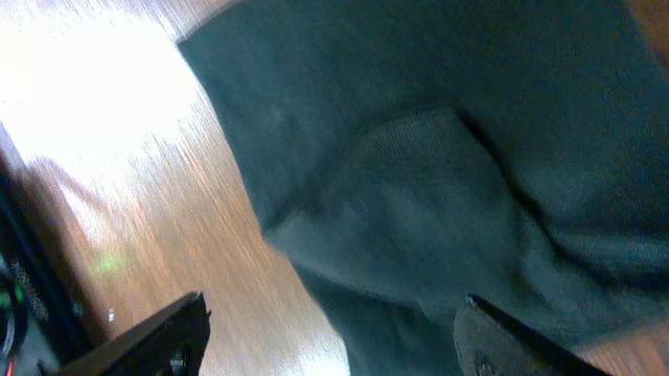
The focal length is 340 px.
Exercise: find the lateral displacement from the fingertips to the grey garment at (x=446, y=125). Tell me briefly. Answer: Close to 5.8 cm right.
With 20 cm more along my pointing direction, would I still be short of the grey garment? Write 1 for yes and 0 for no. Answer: 0
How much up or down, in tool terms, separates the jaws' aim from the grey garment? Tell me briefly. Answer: Looks like 2.8 cm up.
